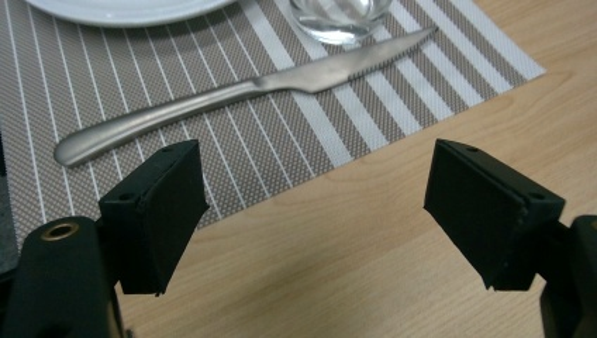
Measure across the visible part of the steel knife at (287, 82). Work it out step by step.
True span ≈ 22.2 cm
Opposite edges: (53, 154), (424, 41)
Span in the image = √((424 − 53)² + (154 − 41)²) = 388 px
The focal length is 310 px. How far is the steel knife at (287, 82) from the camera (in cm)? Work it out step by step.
Depth = focal length × true span ÷ span in the image = 310 × 22.2 ÷ 388 = 17.7 cm
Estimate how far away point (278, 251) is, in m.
0.145
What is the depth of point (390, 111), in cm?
17.7
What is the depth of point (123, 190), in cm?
7.4
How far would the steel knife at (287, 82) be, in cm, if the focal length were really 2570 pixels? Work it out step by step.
Depth = focal length × true span ÷ span in the image = 2570 × 22.2 ÷ 388 = 147.0 cm
